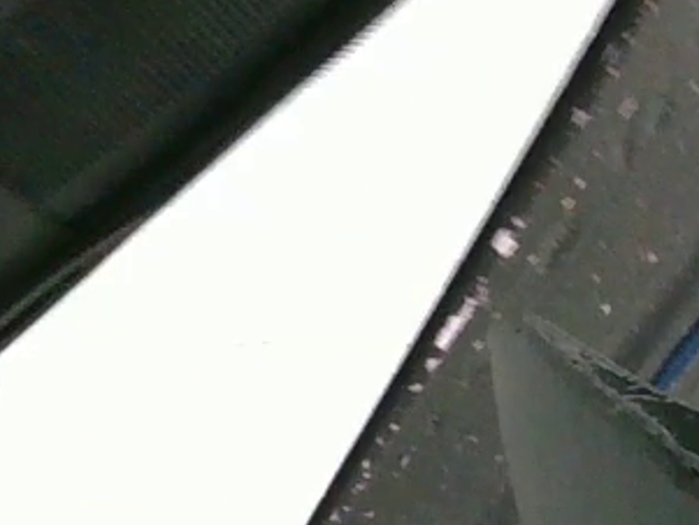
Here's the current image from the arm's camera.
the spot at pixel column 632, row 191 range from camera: 8.7 inches
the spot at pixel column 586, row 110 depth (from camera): 8.1 inches
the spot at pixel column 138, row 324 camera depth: 8.7 inches
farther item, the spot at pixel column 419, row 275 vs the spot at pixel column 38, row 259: The spot at pixel column 419, row 275
